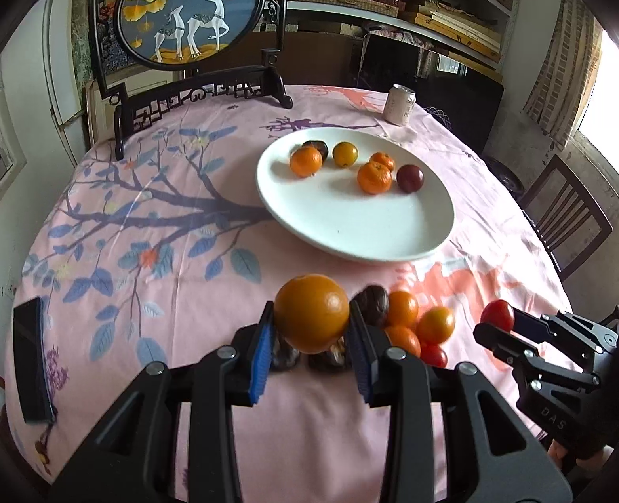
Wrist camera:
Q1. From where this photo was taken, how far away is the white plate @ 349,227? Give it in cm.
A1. The range from the camera to the white plate @ 349,227 is 26.9 cm.

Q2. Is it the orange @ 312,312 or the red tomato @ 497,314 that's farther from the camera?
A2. As for the orange @ 312,312 and the red tomato @ 497,314, the farther away is the red tomato.

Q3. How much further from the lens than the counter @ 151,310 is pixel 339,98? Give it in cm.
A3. How much farther pixel 339,98 is than the counter @ 151,310 from the camera: 35.8 cm.

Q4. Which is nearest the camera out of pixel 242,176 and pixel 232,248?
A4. Comparing pixel 242,176 with pixel 232,248, the nearer to the camera is pixel 232,248.

